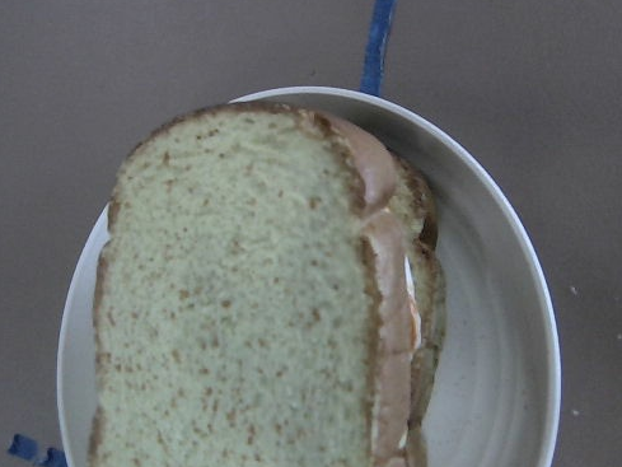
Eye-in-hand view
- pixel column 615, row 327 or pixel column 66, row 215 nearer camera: pixel column 615, row 327
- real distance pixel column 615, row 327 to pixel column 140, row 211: 162 mm
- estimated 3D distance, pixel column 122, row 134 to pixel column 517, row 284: 217 mm
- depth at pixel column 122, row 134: 315 mm
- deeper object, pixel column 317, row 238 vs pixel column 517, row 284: pixel column 517, row 284
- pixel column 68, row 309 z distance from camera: 259 mm
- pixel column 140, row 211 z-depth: 192 mm
